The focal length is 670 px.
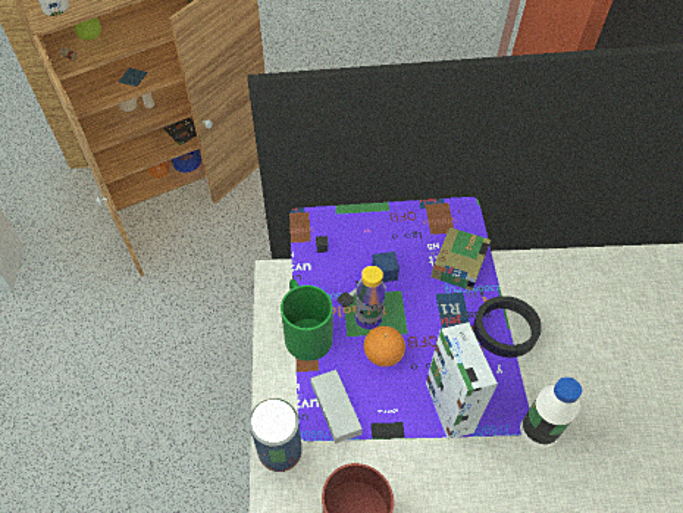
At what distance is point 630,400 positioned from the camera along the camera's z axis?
1.045 metres

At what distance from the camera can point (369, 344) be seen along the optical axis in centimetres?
103.2

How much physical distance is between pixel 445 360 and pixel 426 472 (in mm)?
177

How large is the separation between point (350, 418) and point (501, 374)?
24.4 centimetres

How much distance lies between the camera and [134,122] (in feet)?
7.246

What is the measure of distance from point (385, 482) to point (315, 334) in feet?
0.751

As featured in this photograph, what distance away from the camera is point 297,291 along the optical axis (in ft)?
3.373

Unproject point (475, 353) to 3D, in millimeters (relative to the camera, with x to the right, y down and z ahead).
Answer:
(166, 123, 887)

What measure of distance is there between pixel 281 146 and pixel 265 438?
29.23 inches

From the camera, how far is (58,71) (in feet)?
6.203

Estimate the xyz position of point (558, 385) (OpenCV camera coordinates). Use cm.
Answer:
(26.7, 16.2, 89.0)

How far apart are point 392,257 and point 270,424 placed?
0.378 meters

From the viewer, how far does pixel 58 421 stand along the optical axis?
6.389 ft

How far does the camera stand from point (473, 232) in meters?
1.211

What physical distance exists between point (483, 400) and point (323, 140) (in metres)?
0.720

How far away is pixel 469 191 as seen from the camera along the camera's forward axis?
1.611 m

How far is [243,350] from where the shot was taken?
2.096m

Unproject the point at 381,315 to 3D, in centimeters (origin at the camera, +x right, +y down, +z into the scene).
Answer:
(6.1, 9.3, 108.2)
